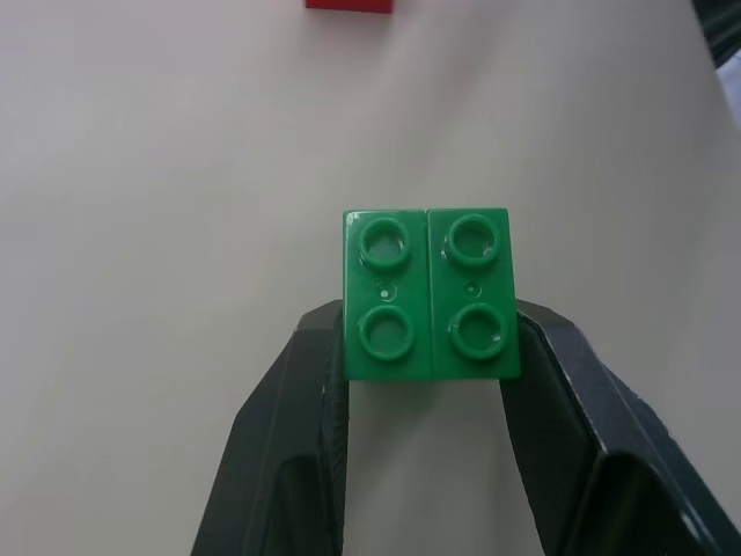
1. Please estimate the real-world length of the green cube at x=387, y=289, taking its longest visible dimension.
It's 3.2 cm long.
2. Tell me how wide the green cube at x=387, y=289 is.
Somewhere near 1.6 cm.
3. What depth would a depth sensor at the camera report for the green cube at x=387, y=289?
It's 8.6 cm away.
